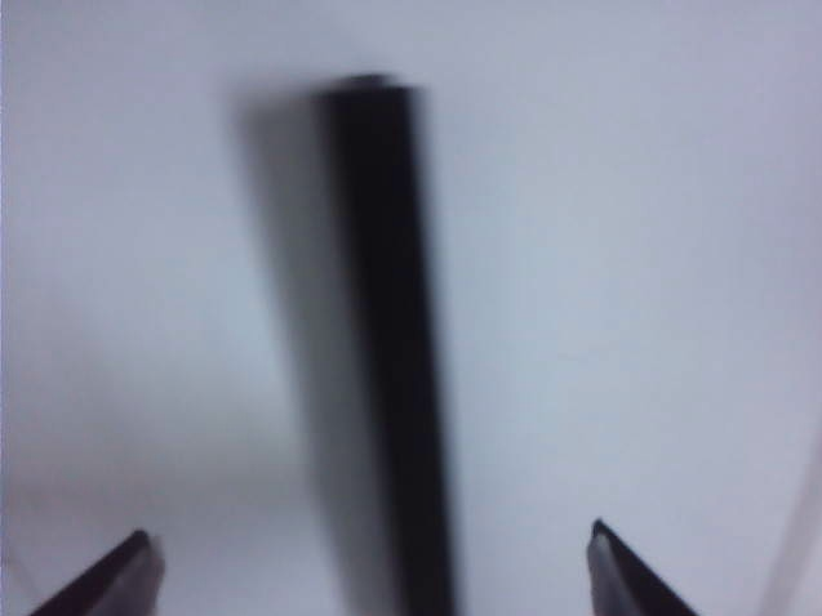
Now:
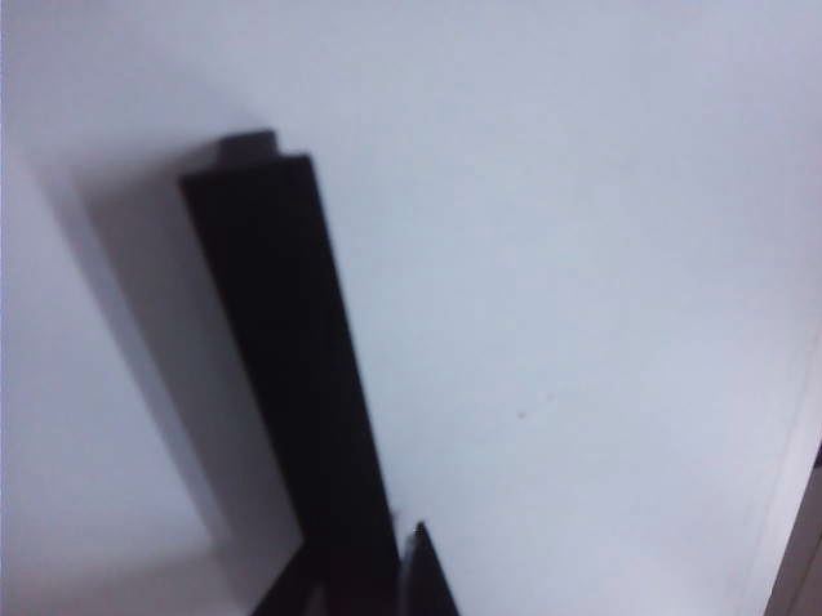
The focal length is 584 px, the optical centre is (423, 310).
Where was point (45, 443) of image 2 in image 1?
[190, 383]
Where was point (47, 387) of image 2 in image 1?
[202, 337]
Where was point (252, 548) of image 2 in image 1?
[328, 506]
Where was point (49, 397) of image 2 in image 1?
[202, 345]
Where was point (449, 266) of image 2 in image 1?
[536, 289]
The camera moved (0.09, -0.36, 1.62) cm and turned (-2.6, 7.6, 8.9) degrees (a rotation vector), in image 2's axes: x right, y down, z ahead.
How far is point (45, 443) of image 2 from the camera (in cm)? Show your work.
Same point in image 1: (190, 383)
Lens distortion: small
Corrected for the turn = (190, 383) rotated by (2.6, -7.6, -8.9) degrees = (110, 403)
Shift in x = 110 - 45 = 65 px
Pixels from centre = 110 - 423 = -313 px
Depth = (focal length * move right - pixels from centre * move ahead) / shift = (584 * 0.09 - (-313) * 1.62) / 65 = (52.56 - (-507.06)) / 65 = 559.62 / 65 = 8.6 cm
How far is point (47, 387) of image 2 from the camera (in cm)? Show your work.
Same point in image 1: (202, 337)
Lens distortion: small
Corrected for the turn = (202, 337) rotated by (2.6, -7.6, -8.9) degrees = (115, 354)
Shift in x = 115 - 47 = 68 px
Pixels from centre = 115 - 423 = -308 px
Depth = (focal length * move right - pixels from centre * move ahead) / shift = (584 * 0.09 - (-308) * 1.62) / 68 = (52.56 - (-498.96)) / 68 = 551.52 / 68 = 8.1 cm
